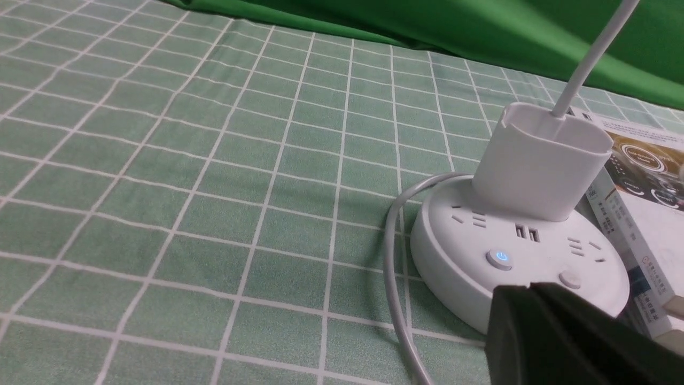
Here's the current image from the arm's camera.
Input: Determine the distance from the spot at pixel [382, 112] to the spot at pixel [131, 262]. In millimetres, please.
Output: 282 mm.
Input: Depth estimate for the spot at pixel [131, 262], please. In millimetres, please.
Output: 274 mm.
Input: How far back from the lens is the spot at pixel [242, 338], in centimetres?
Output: 24.9 cm.
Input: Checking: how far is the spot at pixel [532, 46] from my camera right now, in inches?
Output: 23.9 in.
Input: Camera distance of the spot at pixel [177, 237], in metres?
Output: 0.295 m.
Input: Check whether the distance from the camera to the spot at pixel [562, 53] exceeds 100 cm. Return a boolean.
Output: False
